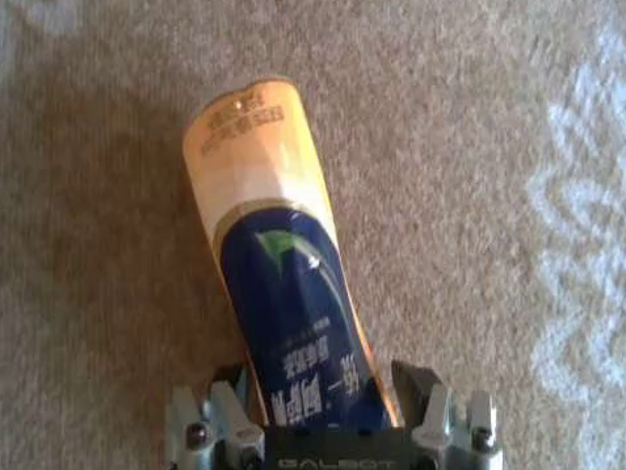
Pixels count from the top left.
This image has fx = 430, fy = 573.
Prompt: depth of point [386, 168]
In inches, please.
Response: Around 9.7 in.

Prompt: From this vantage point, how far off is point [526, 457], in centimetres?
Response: Around 23.4 cm.

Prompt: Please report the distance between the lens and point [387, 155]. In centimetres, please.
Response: Around 24.8 cm.

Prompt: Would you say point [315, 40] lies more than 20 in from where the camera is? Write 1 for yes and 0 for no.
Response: 0

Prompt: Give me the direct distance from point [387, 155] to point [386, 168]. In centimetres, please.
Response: Around 0.6 cm.

